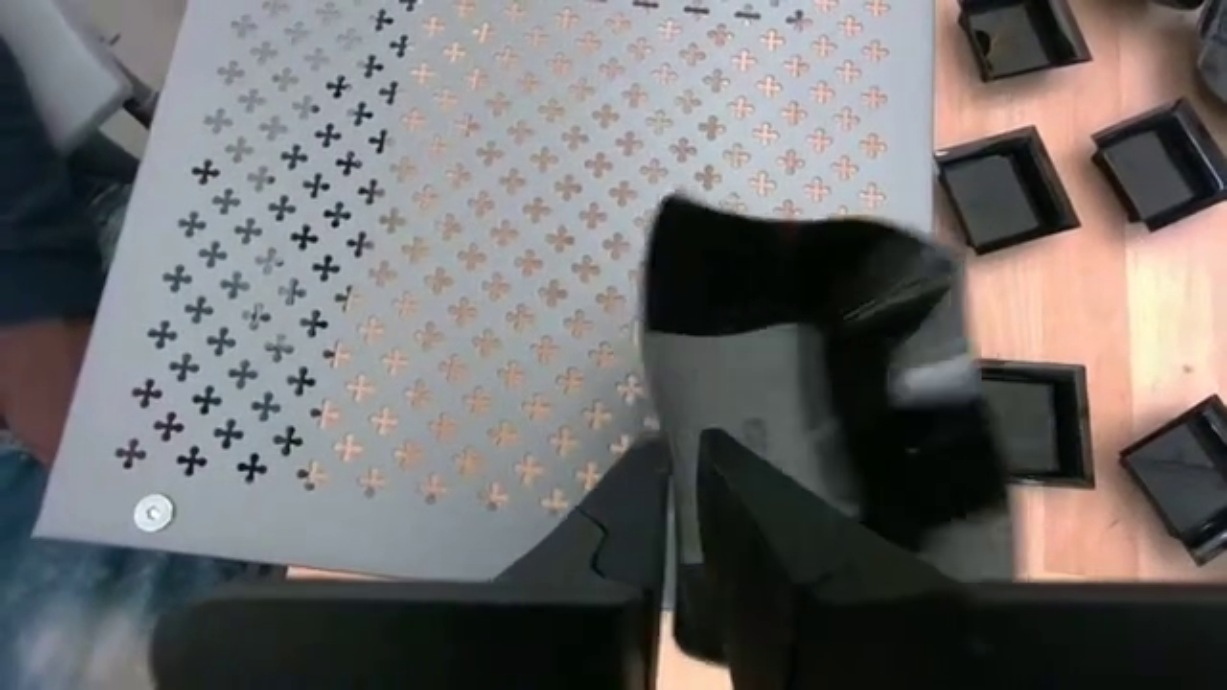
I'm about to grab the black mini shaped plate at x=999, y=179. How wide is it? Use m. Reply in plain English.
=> The black mini shaped plate at x=999, y=179: about 0.060 meters.
